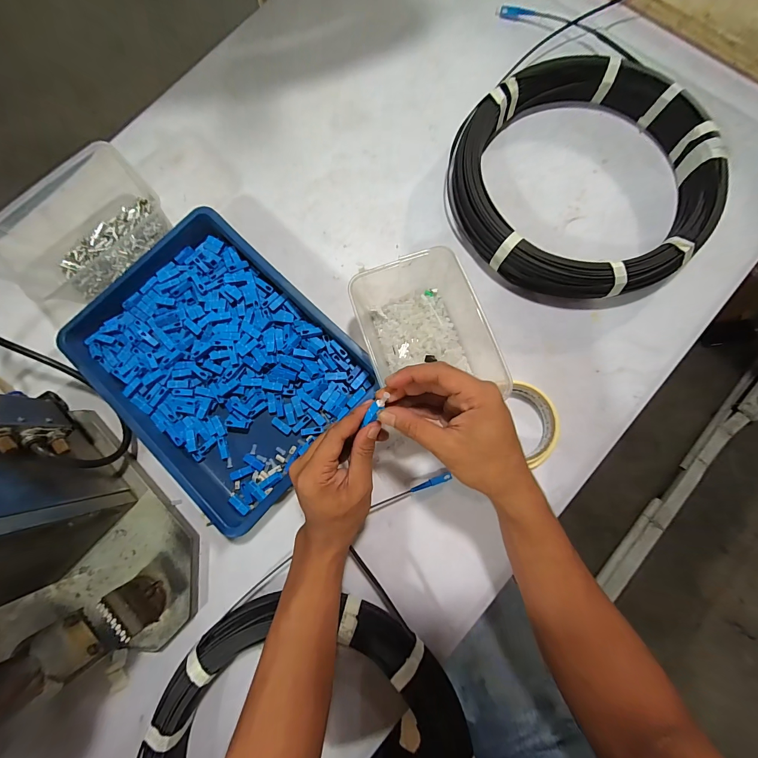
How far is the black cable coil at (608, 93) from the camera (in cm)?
39.5
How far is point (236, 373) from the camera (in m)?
0.37
